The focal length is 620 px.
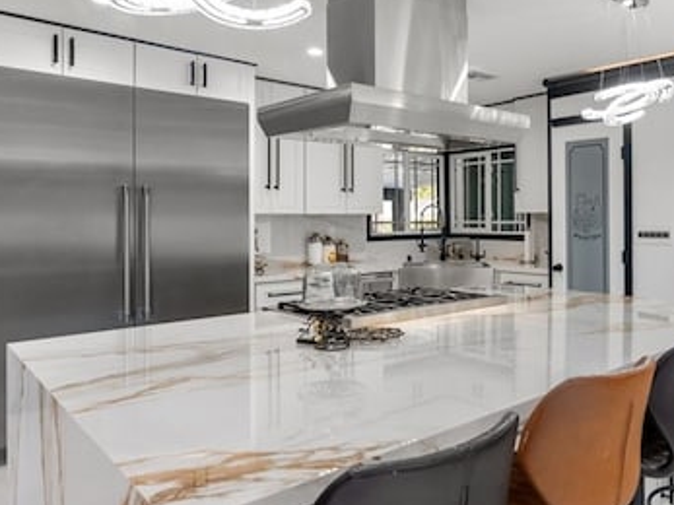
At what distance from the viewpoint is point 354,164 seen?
5.42 meters

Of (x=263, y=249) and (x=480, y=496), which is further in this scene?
(x=263, y=249)

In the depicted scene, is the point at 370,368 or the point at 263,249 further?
the point at 263,249

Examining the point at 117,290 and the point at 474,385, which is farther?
the point at 117,290

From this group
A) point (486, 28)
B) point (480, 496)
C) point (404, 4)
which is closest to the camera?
point (480, 496)

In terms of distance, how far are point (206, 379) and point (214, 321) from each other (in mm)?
887

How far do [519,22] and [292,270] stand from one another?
2.66m

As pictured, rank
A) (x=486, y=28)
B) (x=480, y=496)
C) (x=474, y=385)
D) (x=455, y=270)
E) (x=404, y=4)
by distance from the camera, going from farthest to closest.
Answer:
(x=455, y=270) → (x=486, y=28) → (x=404, y=4) → (x=474, y=385) → (x=480, y=496)

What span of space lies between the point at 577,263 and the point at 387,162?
2.03 m

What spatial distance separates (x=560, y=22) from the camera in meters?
3.37

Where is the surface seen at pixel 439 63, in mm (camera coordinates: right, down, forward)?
(471, -860, 2750)

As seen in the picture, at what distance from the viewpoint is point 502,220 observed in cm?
578

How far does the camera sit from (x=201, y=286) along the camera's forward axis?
4250 mm

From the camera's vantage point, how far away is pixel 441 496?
0.99 m

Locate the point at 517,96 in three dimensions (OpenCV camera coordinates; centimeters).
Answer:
(158, -136, 520)

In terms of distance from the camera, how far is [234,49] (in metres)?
4.18

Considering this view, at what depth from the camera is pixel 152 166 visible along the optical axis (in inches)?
159

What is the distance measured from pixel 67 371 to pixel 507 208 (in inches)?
181

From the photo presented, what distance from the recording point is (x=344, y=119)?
7.72ft

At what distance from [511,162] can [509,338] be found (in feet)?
12.7

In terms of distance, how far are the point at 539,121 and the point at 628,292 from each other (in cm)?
164

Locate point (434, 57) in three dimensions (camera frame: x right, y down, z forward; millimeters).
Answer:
(441, -879, 2727)

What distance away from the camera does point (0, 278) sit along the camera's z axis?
3.60 meters
